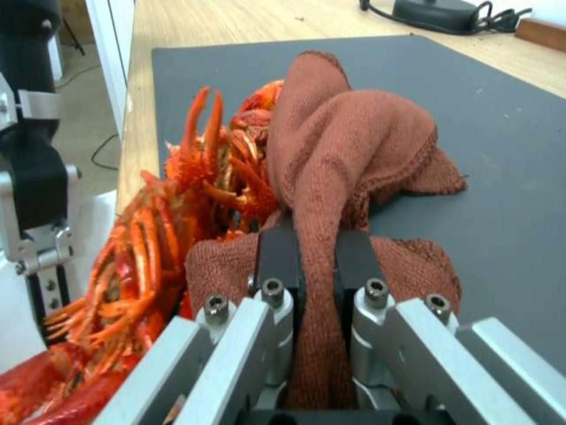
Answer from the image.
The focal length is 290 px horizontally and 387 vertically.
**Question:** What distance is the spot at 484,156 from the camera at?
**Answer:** The z-distance from the camera to the spot at 484,156 is 8.7 inches.

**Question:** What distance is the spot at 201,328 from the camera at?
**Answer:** The z-distance from the camera to the spot at 201,328 is 3.0 inches.

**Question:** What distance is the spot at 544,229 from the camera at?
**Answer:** The z-distance from the camera to the spot at 544,229 is 6.7 inches.

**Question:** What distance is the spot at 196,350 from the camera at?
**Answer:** The z-distance from the camera to the spot at 196,350 is 2.9 inches.

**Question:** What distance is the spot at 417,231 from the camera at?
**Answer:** The z-distance from the camera to the spot at 417,231 is 6.3 inches.

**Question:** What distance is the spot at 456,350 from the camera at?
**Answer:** The z-distance from the camera to the spot at 456,350 is 2.5 inches.

